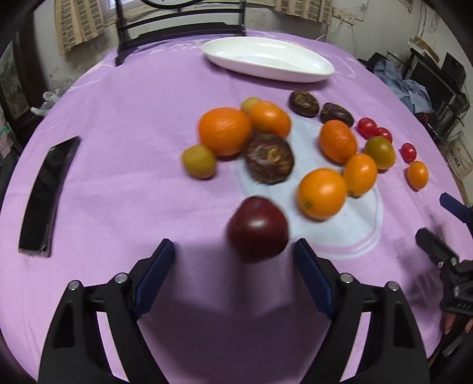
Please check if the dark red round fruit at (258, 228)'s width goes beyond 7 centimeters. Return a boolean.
False
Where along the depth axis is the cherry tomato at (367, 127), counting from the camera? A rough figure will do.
Around 18 centimeters.
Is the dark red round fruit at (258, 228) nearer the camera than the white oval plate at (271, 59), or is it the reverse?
Closer: the dark red round fruit
